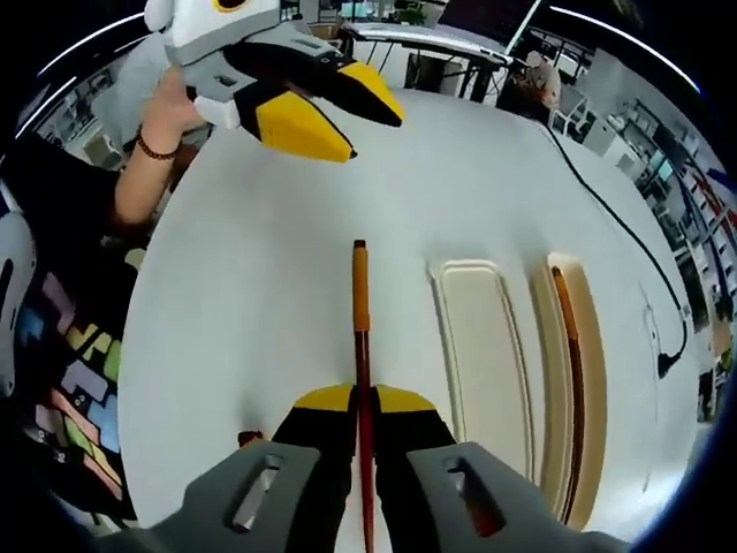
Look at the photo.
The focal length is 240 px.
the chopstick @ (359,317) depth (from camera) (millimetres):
127
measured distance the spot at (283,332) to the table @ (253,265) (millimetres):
52
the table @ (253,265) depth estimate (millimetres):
151
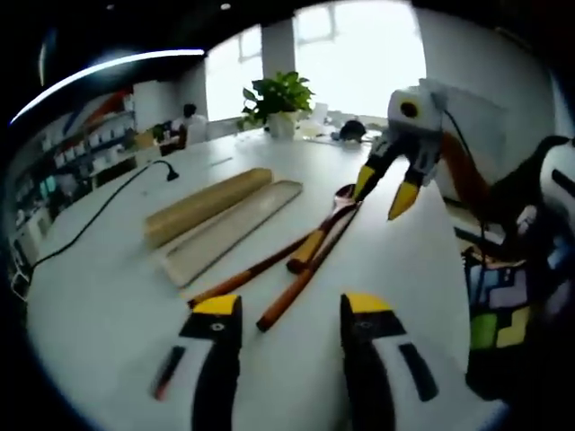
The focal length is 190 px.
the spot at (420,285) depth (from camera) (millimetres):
126
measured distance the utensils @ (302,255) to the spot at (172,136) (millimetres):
3068
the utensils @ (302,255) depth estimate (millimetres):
161
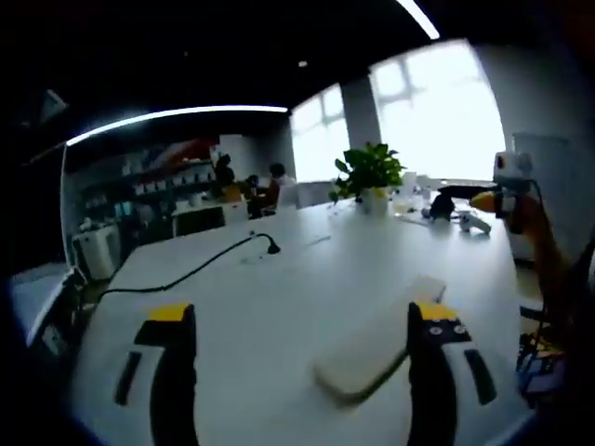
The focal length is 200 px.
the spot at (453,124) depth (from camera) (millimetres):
1557
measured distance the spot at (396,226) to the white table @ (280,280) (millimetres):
508
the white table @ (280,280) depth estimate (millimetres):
384
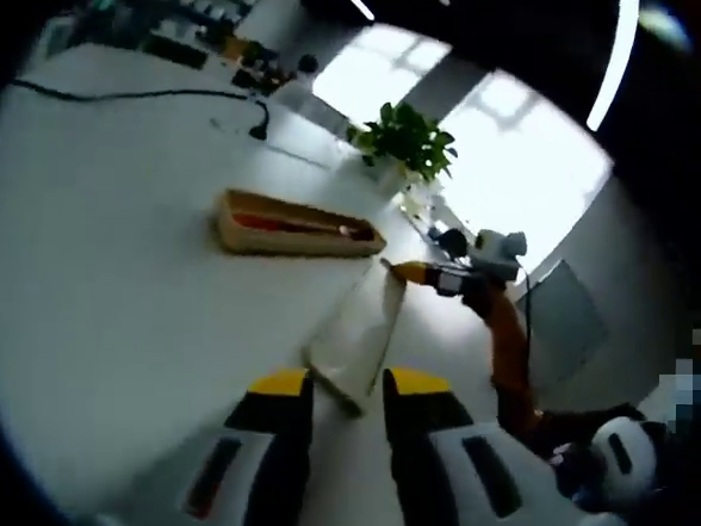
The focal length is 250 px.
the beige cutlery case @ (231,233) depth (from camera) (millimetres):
152
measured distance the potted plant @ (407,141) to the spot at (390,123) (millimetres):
124
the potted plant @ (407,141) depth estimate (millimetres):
853
